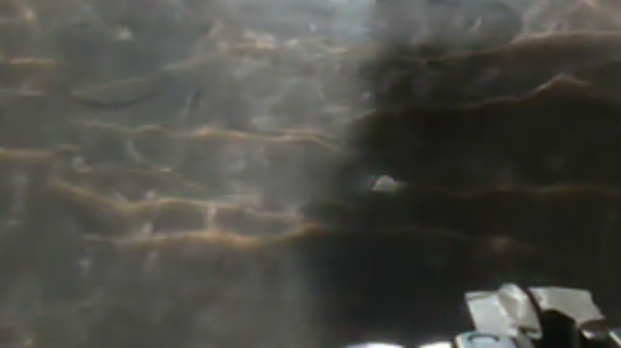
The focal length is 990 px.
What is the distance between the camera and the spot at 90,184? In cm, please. 44.0 cm
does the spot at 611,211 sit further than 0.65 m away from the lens no
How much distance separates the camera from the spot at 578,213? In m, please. 0.426 m
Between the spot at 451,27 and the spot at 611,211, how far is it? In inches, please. 4.2 in
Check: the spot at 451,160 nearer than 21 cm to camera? no
